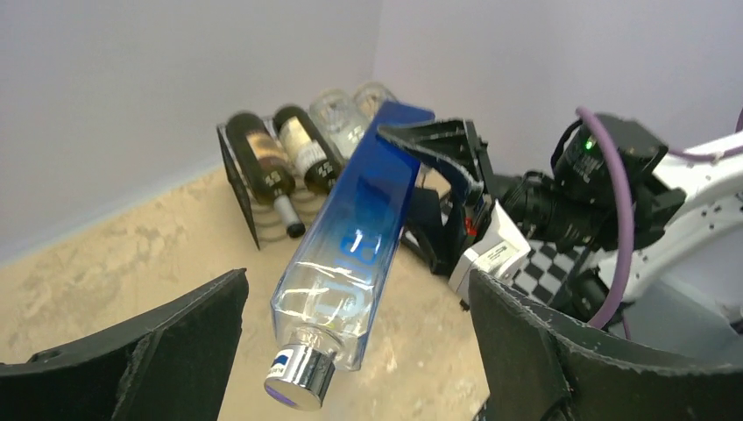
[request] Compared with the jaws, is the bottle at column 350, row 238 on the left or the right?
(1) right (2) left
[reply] (2) left
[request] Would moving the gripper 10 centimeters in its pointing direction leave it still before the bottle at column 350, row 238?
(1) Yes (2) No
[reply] (2) No
